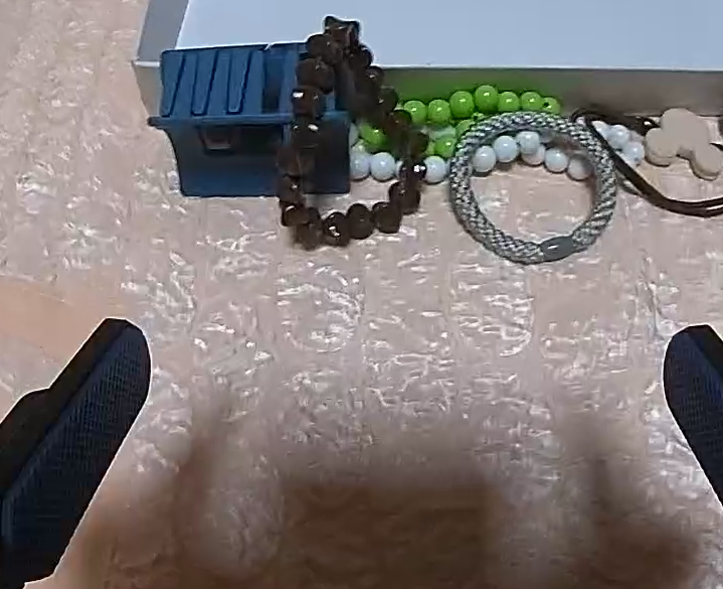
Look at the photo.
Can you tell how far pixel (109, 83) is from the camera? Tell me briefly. 24.3cm or so.
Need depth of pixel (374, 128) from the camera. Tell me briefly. Around 21.4cm.
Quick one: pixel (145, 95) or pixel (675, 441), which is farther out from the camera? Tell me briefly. Pixel (145, 95) is more distant.
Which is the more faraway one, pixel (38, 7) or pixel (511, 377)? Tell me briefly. Pixel (38, 7) is more distant.
